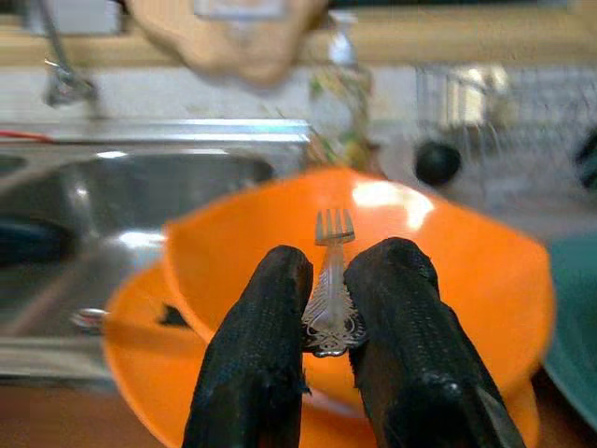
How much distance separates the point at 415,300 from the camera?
0.069m

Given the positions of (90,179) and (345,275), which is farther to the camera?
(90,179)

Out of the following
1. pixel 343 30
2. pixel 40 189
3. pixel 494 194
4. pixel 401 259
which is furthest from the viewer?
pixel 40 189

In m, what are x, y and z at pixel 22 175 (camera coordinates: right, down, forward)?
(-0.378, -0.061, 0.515)

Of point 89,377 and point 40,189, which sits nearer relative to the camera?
point 89,377

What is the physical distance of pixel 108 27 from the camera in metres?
0.618

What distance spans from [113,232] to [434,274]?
0.619 meters

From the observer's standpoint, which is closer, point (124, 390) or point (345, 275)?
point (345, 275)

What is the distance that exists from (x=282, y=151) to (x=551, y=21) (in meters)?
0.449

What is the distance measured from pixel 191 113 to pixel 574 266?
0.570m

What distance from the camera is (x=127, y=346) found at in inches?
7.95

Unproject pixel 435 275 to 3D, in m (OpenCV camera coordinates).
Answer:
(0.031, 0.013, 0.085)

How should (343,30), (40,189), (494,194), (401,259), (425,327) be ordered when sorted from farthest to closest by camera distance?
(40,189) > (343,30) > (494,194) > (401,259) > (425,327)

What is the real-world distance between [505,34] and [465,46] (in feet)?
0.190

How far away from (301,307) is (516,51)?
62.9cm

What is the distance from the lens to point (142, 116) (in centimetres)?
64.5

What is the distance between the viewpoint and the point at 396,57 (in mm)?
567

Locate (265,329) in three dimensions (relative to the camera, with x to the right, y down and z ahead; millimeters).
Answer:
(-6, 19, 66)

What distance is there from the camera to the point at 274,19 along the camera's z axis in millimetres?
524

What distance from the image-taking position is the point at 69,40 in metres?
0.613

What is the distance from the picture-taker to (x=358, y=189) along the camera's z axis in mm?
284

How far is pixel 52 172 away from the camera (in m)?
0.541

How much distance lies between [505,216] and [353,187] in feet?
0.531
